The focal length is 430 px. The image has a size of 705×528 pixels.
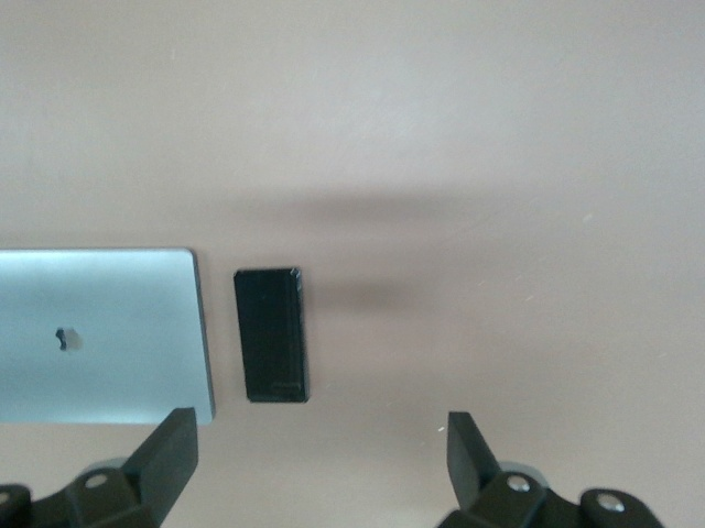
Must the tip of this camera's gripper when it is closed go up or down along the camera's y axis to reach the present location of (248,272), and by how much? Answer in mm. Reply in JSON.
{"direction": "up", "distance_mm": 53}

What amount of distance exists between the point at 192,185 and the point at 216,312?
14.2 centimetres

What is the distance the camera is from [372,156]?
0.423 metres

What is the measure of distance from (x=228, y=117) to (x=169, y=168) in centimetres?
8.3

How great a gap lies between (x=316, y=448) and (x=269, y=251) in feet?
0.812

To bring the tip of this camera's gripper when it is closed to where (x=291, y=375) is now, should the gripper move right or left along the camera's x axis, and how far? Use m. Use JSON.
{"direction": "left", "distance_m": 0.061}

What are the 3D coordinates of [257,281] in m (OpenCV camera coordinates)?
(-0.104, 0.016, 0.455)

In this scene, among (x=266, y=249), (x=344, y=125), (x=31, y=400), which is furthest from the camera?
(x=31, y=400)

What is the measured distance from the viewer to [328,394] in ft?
1.620

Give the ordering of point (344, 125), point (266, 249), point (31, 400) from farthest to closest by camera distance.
point (31, 400) → point (266, 249) → point (344, 125)

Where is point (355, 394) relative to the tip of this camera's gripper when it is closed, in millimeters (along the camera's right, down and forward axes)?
(11, 89, 328)

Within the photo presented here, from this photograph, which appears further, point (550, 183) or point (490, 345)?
point (490, 345)

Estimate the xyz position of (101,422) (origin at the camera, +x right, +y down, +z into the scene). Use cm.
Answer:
(-30.9, 19.2, 51.4)

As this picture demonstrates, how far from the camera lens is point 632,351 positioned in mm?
463

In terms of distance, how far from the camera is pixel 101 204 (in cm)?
44.8

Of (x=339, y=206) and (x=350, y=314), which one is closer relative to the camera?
(x=339, y=206)

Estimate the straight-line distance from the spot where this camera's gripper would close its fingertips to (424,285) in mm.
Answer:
306

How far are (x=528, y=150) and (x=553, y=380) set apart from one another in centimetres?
25.5

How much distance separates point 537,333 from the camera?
1.518ft

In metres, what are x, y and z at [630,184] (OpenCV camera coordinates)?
(0.273, -0.081, 0.418)

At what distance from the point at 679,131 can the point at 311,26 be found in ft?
1.194

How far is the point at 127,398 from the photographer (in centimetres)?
49.9

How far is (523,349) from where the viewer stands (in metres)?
0.468

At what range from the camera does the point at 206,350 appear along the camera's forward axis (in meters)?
0.484

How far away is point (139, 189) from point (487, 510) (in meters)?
0.452

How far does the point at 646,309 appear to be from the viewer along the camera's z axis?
0.450 metres
